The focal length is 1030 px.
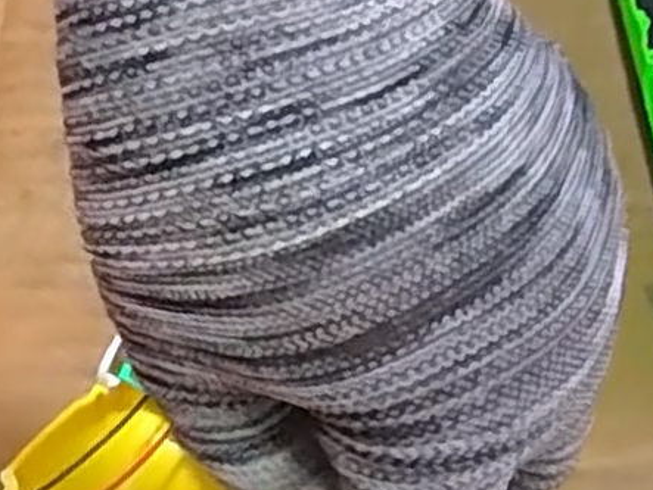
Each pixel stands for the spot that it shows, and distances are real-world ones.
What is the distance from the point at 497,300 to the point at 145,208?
0.05 metres

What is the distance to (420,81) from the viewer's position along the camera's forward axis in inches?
5.71

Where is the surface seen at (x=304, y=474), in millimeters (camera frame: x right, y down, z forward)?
(-4, 41, 191)

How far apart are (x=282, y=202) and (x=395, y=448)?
0.04 metres

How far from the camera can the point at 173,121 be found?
0.14 meters

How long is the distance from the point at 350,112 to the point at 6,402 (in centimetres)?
14.3

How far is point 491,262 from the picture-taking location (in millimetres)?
141

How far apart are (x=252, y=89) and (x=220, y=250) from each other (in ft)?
0.07

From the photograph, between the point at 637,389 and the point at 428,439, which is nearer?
the point at 428,439

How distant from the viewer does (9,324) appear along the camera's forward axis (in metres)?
0.26

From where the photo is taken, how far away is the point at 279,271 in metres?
0.14

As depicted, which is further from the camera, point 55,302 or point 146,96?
point 55,302

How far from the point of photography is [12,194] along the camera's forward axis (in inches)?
10.87

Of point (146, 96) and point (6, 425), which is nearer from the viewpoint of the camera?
point (146, 96)

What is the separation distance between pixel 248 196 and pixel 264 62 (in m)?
0.02

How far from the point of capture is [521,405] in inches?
5.74

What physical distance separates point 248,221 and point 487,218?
0.03 meters

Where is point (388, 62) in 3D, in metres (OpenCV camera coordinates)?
(0.009, -0.026, 0.143)

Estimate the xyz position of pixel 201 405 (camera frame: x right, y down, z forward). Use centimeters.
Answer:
(-2.0, 2.6, 17.0)

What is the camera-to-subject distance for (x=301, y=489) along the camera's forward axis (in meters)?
0.19

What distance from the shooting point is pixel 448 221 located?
14.0 cm
